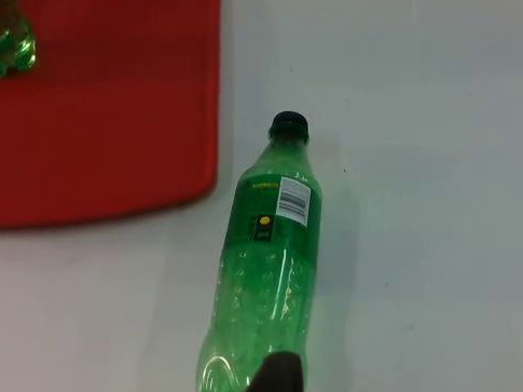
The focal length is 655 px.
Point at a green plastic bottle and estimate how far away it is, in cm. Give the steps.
Pixel: (265, 279)
Endpoints: (220, 258), (314, 279)
Size in the image = √((314 − 220)² + (279 − 258)²) = 96 px
Physical size ≈ 6.2 cm
Depth = focal length × physical size ÷ size in the image = 655 × 6.2 ÷ 96 = 42.3 cm
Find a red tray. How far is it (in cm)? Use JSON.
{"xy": [108, 100], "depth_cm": 57.6}
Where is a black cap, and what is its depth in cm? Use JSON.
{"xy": [288, 125], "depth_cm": 50.4}
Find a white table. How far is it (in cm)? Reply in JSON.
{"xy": [506, 209], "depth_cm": 50.5}
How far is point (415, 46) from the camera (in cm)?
63.5
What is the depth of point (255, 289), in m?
0.388
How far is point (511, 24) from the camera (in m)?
0.657
